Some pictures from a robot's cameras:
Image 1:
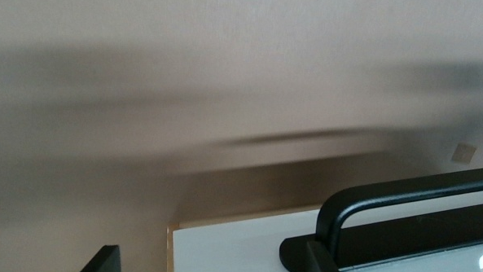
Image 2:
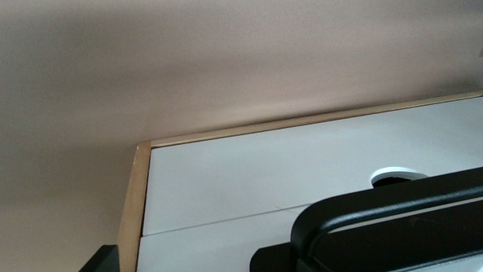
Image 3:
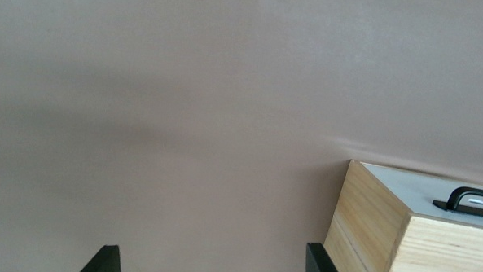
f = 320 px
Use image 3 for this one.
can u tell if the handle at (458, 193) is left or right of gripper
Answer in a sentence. The lateral correction needed for the handle at (458, 193) is to the right.
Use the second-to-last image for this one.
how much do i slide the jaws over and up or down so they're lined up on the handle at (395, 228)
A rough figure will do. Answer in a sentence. Depth aside, aligning with the handle at (395, 228) needs a move of 0.09 m right and 0.02 m up.
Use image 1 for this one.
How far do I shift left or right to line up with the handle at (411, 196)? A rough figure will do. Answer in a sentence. The side-to-side move that centers the gripper on the handle at (411, 196) is 0.12 m right.
